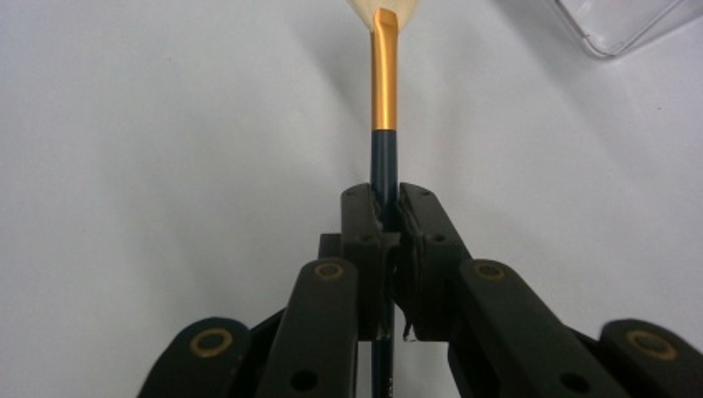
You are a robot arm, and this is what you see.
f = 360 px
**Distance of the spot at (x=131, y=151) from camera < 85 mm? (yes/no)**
No.

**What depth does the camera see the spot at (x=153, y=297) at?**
Approx. 138 mm.

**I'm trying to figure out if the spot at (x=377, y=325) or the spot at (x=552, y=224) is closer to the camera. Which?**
The spot at (x=377, y=325).

